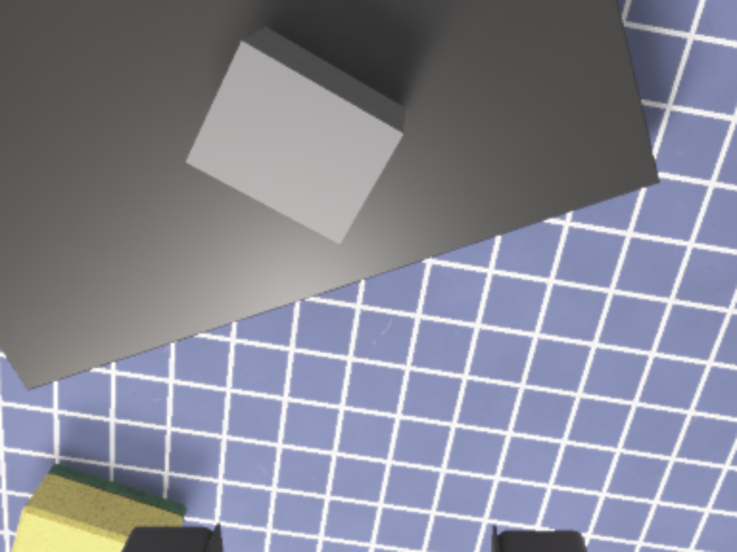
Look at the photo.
**Question:** Find which of the block at (298, 135) and the point at (428, 206) lies farther from the camera. Tell me briefly.
**Answer:** the point at (428, 206)

**Question:** Tell me how much more distant the point at (423, 317) is than the point at (626, 175). In centimeters, please. Tell me briefly.
**Answer:** The gap is 5.6 centimetres.

**Question:** Determine whether the point at (407, 12) is positioned at a distance of less than 36 centimetres from the camera.
**Answer:** Yep

**Question:** What is the distance between the camera and the box at (129, 23)? In centimeters, please. Tell me briefly.
**Answer:** Roughly 23.5 centimetres.

**Question:** I need to know: is the point at (407, 46) over 11 centimetres from the camera?
**Answer:** Yep

**Question:** From the camera's point of view, is the point at (256, 430) more than 20 centimetres away?
**Answer:** Yep

**Question:** In this picture, how far from the camera is the point at (361, 58)? In centimeters, please. Tell me briefly.
**Answer:** 23.4 centimetres.

**Question:** Kindly provide the distance between the point at (428, 206) and the point at (361, 58). In centimeters, please. Tell me briefly.
**Answer:** About 5.0 centimetres apart.

